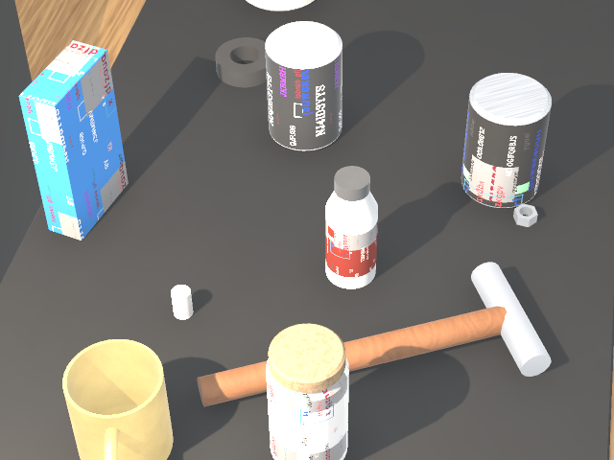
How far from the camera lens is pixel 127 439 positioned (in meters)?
0.930

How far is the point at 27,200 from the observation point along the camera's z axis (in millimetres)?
2109

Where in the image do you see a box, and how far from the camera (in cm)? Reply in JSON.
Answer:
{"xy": [75, 138], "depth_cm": 108.9}

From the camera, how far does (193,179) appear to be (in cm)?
121.3

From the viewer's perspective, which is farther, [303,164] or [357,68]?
[357,68]

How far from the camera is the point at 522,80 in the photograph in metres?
1.140

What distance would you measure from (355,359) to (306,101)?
0.287 metres

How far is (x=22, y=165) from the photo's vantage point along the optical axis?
81.38 inches

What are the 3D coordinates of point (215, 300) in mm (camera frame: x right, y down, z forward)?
(-81, 62, 1101)

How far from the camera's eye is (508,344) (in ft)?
3.415

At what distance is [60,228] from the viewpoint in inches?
45.49

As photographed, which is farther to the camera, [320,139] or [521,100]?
[320,139]

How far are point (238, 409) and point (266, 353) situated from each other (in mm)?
63

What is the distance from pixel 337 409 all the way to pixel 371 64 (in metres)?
0.527

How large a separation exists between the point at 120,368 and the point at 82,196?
0.697 feet

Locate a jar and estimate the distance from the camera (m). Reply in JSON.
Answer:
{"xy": [308, 394], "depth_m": 0.894}

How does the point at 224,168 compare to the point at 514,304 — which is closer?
the point at 514,304

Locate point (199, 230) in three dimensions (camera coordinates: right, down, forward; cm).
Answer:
(-10.1, 0.0, 116.3)

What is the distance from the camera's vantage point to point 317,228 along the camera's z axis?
1163 millimetres
